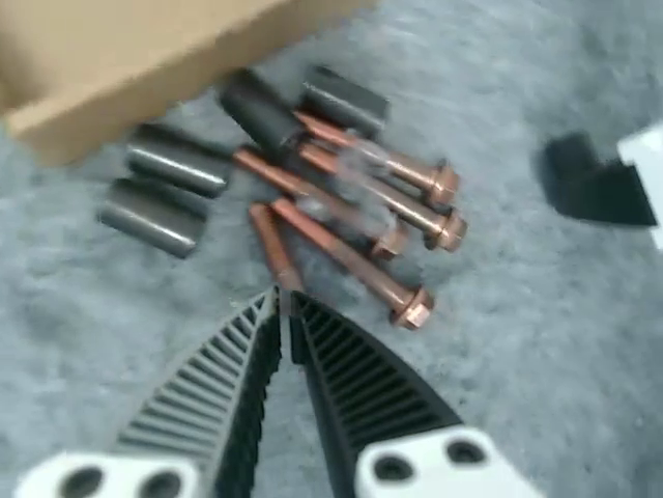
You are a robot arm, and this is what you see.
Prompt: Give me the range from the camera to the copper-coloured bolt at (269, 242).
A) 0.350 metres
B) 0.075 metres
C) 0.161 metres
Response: C)

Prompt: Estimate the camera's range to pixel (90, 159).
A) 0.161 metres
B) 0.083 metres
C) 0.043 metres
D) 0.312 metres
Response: A)

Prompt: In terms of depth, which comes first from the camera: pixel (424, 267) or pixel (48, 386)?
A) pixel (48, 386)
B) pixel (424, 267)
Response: A)

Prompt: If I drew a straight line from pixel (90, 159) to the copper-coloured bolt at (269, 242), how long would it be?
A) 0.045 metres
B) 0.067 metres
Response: B)

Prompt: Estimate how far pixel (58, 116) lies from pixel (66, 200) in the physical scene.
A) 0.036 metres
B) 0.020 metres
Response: A)

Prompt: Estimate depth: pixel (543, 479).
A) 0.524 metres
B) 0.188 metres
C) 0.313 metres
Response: B)

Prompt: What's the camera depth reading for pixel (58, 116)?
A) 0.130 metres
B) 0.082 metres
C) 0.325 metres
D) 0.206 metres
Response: A)

